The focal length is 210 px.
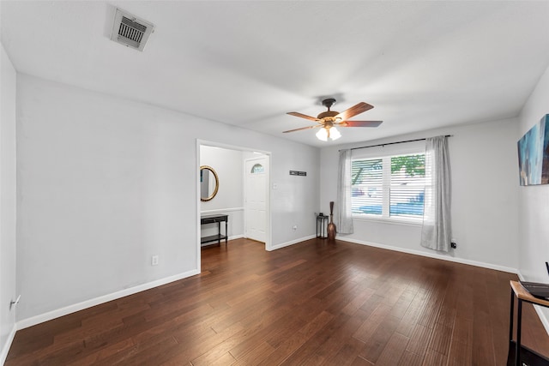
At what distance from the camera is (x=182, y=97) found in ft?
8.80

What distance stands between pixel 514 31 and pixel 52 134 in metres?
4.27

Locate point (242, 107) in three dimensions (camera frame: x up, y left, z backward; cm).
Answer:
(109, 46, -300)

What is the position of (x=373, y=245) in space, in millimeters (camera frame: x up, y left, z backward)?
(-1495, -2366, -4961)

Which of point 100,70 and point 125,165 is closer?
point 100,70

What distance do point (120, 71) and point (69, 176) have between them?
1.32 m

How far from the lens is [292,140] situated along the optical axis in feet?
16.8

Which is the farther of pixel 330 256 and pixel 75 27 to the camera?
pixel 330 256

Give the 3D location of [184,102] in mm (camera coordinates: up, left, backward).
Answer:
(1104, 1228, -2846)

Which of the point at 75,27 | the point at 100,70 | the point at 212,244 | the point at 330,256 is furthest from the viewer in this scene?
the point at 212,244

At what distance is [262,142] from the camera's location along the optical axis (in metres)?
4.46

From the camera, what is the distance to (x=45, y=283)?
2195 millimetres

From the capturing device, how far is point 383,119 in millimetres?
3506

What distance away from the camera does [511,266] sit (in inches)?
136

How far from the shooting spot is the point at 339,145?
5.64 metres

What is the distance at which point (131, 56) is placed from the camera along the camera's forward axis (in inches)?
72.4

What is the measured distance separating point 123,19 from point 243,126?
2.61 meters

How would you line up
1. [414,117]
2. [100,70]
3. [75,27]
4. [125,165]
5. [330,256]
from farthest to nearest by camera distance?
[330,256]
[414,117]
[125,165]
[100,70]
[75,27]

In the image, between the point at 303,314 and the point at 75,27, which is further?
the point at 303,314

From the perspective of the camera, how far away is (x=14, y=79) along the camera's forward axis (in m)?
1.99

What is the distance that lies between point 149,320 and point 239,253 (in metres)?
2.34

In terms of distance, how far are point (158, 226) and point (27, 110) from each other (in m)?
1.84

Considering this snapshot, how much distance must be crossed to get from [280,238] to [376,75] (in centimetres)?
379
